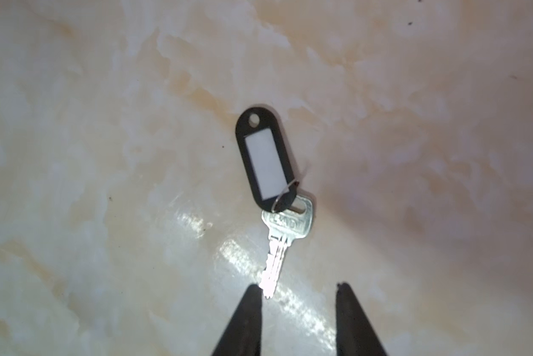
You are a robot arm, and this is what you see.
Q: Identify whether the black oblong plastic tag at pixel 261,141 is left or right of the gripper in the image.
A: Left for the black oblong plastic tag at pixel 261,141.
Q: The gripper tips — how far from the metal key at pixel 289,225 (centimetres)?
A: It's 5 centimetres.
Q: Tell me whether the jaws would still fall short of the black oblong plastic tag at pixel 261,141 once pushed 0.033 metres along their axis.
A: Yep.
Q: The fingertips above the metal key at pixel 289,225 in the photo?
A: Nope.
